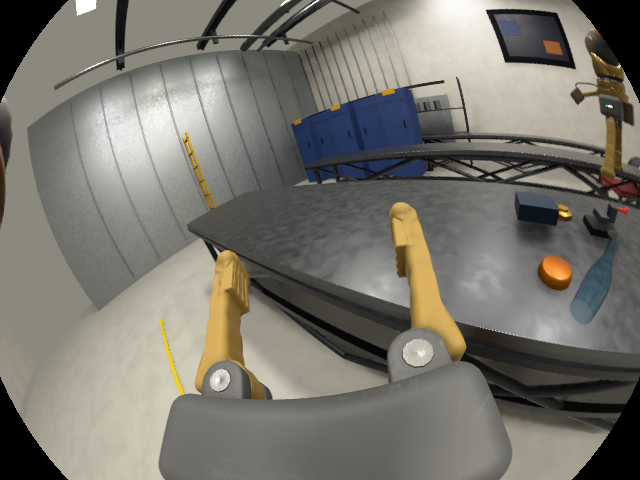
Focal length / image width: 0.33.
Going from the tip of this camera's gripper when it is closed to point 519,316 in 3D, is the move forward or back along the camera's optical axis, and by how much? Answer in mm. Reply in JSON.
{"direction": "forward", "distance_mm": 134}

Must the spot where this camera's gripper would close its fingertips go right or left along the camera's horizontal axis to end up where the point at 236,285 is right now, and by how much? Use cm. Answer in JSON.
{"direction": "left", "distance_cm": 4.2}

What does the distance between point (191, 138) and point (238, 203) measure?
3.937 m

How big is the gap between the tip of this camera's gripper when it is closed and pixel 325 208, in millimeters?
1015

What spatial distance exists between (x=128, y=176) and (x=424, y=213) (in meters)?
5.687

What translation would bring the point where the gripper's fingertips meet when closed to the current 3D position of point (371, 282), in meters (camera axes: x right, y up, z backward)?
(0.139, -0.108, -0.394)

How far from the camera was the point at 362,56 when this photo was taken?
4.729 m

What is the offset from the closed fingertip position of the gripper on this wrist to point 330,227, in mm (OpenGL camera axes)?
(49, 57, -764)

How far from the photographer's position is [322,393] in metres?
1.044

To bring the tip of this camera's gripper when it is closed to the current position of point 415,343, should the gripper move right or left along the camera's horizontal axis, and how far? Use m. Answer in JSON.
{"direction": "right", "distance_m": 0.032}

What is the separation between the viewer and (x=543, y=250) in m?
0.360

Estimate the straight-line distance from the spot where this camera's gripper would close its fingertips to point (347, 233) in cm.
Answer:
68.1

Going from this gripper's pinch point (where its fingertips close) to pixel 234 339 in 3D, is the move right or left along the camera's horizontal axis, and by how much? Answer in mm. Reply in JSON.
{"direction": "left", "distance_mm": 35}

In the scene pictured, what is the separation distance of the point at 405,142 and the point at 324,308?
3791 mm

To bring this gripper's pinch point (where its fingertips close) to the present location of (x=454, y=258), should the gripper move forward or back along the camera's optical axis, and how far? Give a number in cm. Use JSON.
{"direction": "forward", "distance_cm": 36.0}

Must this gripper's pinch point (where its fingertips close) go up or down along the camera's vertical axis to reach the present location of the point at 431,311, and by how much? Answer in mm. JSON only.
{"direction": "down", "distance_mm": 21}

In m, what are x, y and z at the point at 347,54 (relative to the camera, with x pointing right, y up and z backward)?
(0.904, 6.095, -4.949)

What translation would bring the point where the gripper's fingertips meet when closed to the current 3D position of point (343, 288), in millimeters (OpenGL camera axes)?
(67, -127, -415)

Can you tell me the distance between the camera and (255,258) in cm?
91.4

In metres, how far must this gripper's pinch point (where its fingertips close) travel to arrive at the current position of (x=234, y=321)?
0.068
